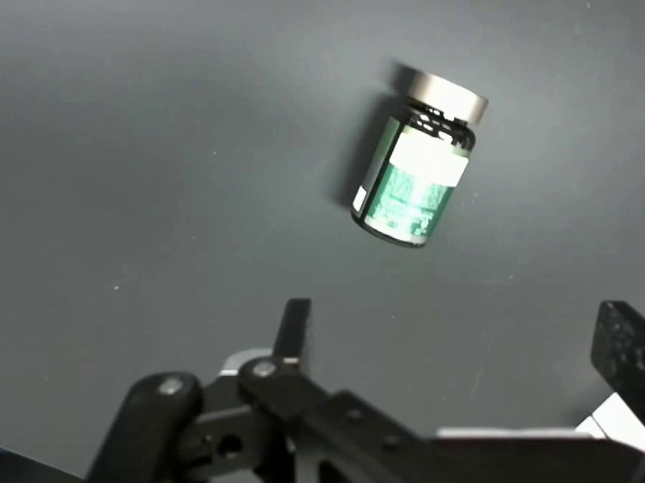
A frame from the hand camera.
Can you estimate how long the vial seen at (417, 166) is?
Probably 11.5 centimeters.
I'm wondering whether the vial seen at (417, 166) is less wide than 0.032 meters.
no
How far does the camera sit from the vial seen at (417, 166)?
Looks like 35.7 centimeters.
